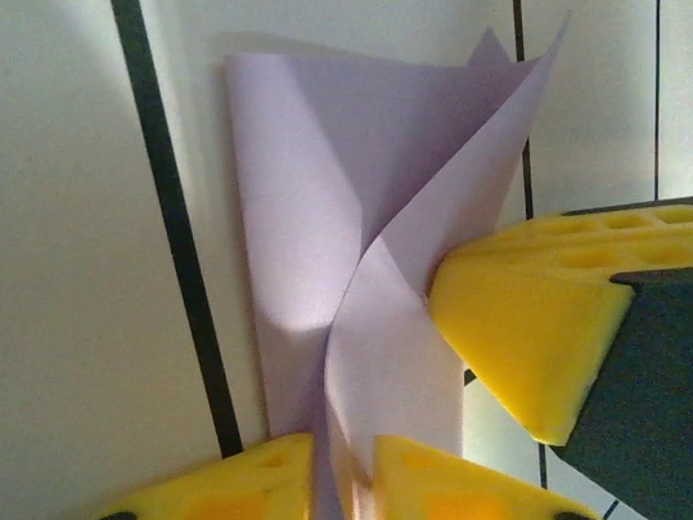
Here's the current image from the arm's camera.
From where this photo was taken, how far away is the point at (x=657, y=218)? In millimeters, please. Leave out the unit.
116
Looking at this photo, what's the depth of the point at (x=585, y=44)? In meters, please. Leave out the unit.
0.157
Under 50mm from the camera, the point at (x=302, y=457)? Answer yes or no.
No
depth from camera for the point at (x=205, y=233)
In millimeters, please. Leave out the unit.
79
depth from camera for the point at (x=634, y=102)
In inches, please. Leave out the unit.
7.3
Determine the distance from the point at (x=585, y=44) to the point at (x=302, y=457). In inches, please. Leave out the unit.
5.8
